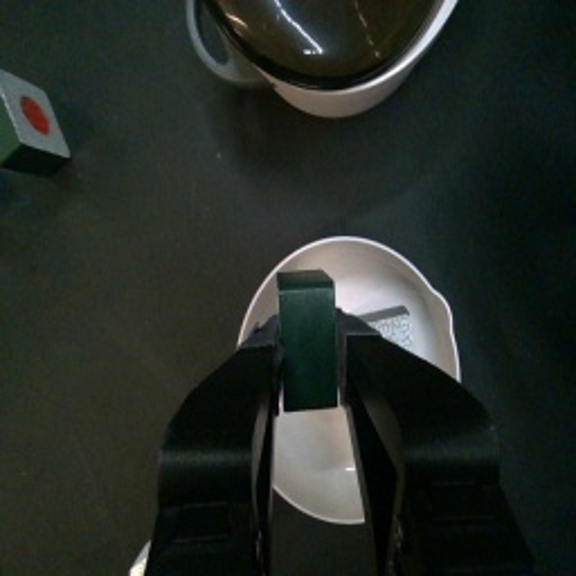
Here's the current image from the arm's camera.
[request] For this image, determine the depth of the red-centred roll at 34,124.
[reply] 208 mm
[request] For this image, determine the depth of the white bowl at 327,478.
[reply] 212 mm
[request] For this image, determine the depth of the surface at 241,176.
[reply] 218 mm
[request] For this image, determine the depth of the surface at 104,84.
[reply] 227 mm
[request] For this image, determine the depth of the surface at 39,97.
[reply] 220 mm
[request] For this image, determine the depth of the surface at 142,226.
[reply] 227 mm
